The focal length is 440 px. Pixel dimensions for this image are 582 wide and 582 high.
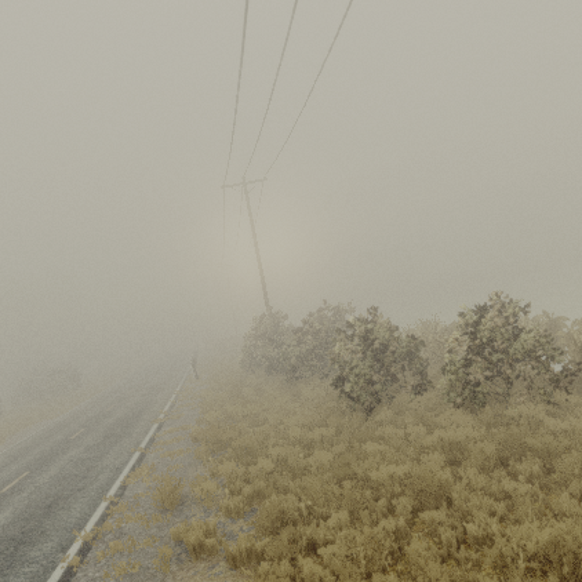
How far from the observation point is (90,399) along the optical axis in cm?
3252

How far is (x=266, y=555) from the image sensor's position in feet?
20.9

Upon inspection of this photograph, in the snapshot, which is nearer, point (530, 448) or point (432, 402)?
point (530, 448)

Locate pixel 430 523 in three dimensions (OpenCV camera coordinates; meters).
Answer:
(2.02, 3.41, 6.50)

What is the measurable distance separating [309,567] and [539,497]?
364cm

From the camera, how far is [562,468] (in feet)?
23.9

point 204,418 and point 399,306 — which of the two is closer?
point 204,418

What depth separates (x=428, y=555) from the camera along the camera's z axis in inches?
226

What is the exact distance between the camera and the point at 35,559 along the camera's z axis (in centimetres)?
764

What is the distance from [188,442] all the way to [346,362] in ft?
19.2

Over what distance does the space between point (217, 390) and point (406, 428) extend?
14.1 m

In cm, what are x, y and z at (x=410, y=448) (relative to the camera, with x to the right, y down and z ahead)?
(248, 335, 935)

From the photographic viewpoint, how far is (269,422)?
14192mm

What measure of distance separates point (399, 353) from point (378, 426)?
2.87 meters

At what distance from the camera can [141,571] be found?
689 cm

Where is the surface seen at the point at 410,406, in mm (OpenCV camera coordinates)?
(3223, 3191, 12188)

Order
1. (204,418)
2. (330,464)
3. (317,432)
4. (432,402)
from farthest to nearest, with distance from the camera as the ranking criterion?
1. (204,418)
2. (432,402)
3. (317,432)
4. (330,464)

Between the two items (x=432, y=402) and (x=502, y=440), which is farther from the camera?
(x=432, y=402)

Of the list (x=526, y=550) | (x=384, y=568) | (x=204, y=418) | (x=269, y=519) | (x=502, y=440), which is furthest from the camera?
(x=204, y=418)

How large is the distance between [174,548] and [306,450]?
4.04 metres

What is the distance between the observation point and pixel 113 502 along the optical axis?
993 centimetres
